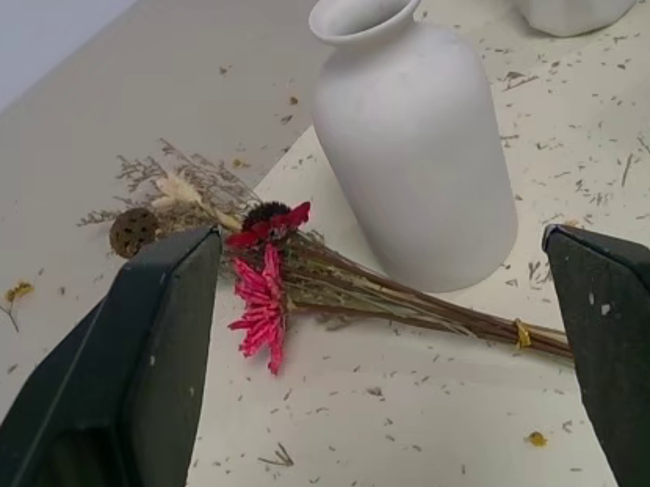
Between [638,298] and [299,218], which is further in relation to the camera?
[299,218]

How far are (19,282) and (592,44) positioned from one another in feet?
1.35

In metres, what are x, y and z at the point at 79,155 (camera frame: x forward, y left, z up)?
(0.519, 0.208, 0.075)

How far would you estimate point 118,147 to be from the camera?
502 millimetres

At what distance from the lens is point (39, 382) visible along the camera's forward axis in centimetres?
6.7

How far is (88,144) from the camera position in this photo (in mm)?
526

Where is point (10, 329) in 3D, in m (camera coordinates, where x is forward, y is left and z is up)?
(0.398, 0.202, -0.055)

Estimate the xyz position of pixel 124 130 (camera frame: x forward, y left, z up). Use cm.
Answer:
(52.0, 17.0, 9.6)

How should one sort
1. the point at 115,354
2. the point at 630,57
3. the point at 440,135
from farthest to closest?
1. the point at 630,57
2. the point at 440,135
3. the point at 115,354

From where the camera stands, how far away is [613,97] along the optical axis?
34.1 cm

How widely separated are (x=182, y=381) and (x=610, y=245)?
62mm

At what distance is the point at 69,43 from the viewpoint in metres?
0.68

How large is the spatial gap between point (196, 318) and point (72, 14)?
69.6 centimetres

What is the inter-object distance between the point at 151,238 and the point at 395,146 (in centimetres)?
14.0

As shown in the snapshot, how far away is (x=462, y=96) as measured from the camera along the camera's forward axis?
9.07 inches

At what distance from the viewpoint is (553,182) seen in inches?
12.48

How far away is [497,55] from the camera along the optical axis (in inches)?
15.89

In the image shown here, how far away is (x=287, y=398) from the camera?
29.0 cm

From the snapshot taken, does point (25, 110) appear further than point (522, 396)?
Yes

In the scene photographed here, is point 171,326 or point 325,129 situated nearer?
point 171,326

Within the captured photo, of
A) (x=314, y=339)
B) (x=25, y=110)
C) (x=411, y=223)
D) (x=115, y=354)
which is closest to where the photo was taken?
(x=115, y=354)

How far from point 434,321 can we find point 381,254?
1.73 inches

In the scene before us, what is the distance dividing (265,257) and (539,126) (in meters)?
0.18
